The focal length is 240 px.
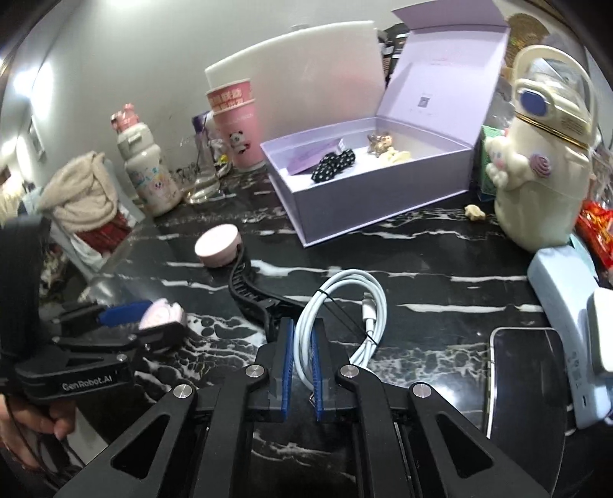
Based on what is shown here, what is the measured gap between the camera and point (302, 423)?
0.370ft

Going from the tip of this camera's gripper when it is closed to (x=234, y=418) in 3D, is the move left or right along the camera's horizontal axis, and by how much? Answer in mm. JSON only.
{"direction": "left", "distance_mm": 19}

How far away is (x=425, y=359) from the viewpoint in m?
0.123

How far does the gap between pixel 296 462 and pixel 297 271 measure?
0.485 ft

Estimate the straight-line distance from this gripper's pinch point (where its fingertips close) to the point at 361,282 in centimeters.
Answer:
4.2

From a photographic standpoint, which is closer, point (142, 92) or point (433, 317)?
point (433, 317)

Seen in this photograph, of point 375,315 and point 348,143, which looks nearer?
point 375,315

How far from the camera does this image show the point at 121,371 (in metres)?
0.092

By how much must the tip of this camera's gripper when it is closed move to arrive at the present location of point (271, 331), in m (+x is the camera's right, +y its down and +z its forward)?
(-0.021, 0.009, 0.020)

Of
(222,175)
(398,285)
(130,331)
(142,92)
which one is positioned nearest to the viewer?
(130,331)

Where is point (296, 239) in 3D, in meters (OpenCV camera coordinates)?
(-0.006, -0.023, 0.237)

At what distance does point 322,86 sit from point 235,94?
154mm

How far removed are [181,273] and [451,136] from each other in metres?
0.367

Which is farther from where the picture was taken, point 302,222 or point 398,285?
point 302,222

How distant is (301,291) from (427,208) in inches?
6.49

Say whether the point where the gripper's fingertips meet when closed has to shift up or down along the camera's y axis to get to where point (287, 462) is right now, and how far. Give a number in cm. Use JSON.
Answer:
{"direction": "down", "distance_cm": 7.5}

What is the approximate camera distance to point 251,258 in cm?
23.1

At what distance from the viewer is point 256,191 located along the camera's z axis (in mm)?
348

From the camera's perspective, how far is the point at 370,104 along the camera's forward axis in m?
0.349

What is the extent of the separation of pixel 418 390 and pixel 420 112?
1.172ft

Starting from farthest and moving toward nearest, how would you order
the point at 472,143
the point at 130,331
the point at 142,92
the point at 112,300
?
the point at 142,92
the point at 112,300
the point at 472,143
the point at 130,331

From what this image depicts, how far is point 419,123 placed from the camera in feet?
0.886

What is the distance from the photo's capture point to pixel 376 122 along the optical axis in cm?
36.3

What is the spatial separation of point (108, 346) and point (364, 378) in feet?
0.474

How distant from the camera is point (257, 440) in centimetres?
10.8

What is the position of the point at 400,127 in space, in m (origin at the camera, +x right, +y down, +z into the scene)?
(0.158, -0.214, 0.309)

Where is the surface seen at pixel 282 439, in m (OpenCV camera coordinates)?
(-0.011, 0.102, 0.107)
